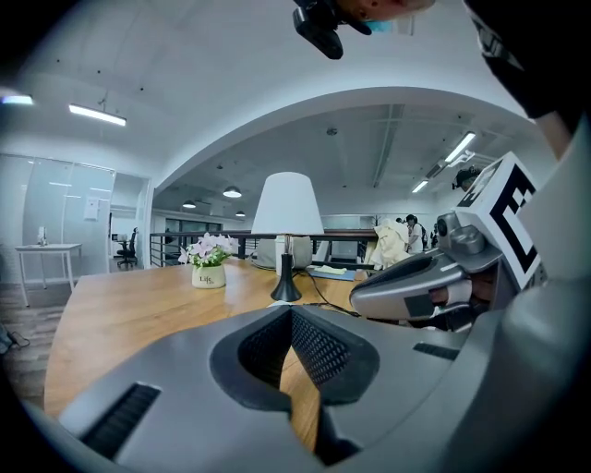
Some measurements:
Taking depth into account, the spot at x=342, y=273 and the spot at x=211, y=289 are 56.5 cm apart.
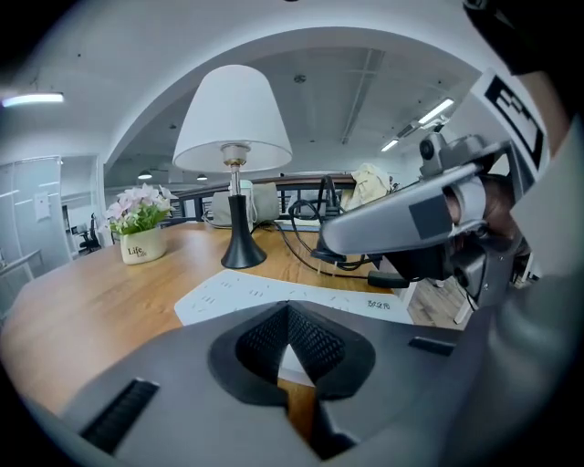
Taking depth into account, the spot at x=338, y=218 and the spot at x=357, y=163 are 586.6 cm apart.
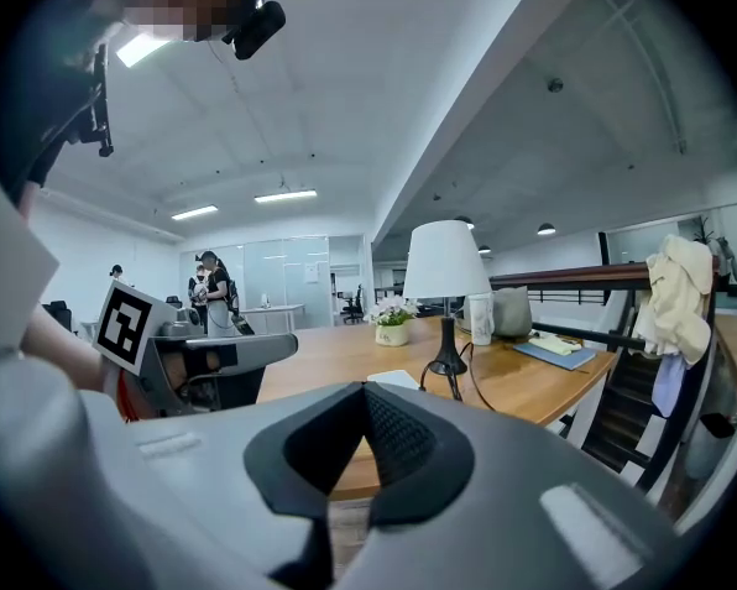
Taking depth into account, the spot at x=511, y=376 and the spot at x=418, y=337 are 44.2 cm apart.
